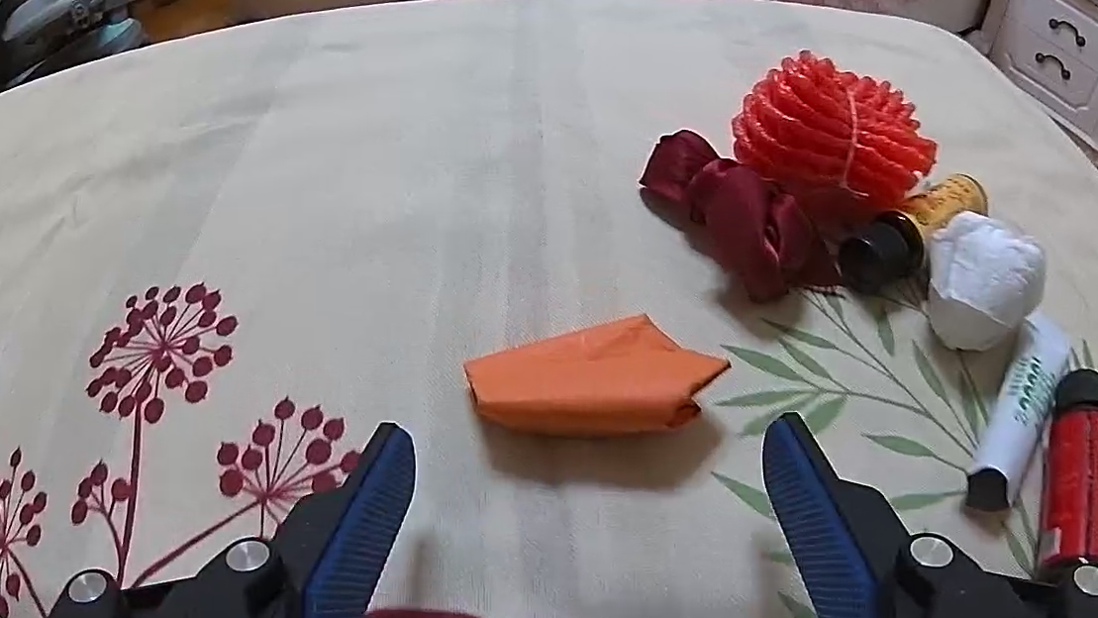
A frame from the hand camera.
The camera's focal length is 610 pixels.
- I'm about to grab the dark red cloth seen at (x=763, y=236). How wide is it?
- 27 millimeters
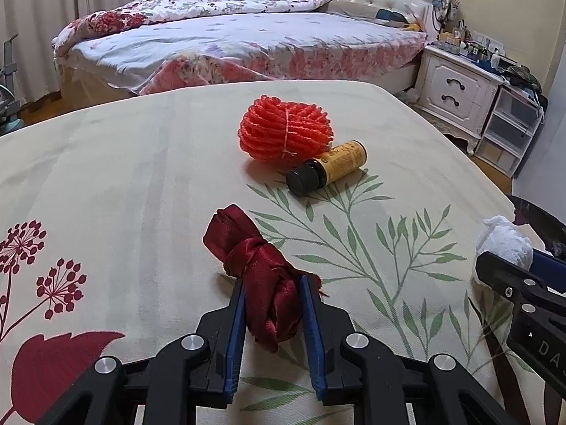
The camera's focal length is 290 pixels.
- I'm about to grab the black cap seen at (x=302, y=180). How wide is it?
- 23 millimeters
